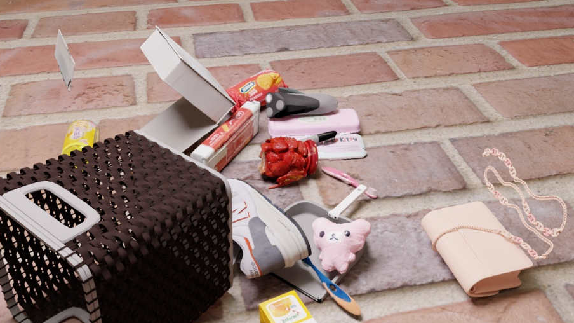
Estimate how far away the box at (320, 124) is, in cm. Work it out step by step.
Edges: (269, 135), (359, 122)
Real span ≈ 19.5 cm
Span in pixels = √((359 - 269)² + (135 - 122)²) = 91 px
Focal length ≈ 580 px
Distance from the camera = focal length · real span / span in pixels = 580 · 19.5 / 91 = 124.3 cm
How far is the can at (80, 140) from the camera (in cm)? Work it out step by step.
Edges: (64, 138), (99, 138)
Real span ≈ 7.1 cm
Span in pixels = 99 - 64 = 35 px
Distance from the camera = focal length · real span / span in pixels = 580 · 7.1 / 35 = 117.7 cm
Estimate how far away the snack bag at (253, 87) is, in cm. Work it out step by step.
Edges: (232, 111), (285, 83)
Real span ≈ 14.1 cm
Span in pixels = √((285 - 232)² + (111 - 83)²) = 60 px
Distance from the camera = focal length · real span / span in pixels = 580 · 14.1 / 60 = 136.3 cm
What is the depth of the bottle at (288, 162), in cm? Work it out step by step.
Edges: (258, 166), (317, 166)
Real span ≈ 11.4 cm
Span in pixels = 317 - 258 = 59 px
Distance from the camera = focal length · real span / span in pixels = 580 · 11.4 / 59 = 112.1 cm
